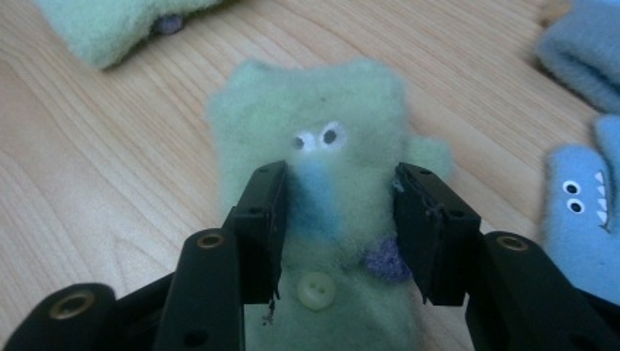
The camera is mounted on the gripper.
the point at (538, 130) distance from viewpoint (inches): 5.1
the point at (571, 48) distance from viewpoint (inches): 5.0
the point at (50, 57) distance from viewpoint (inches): 5.8
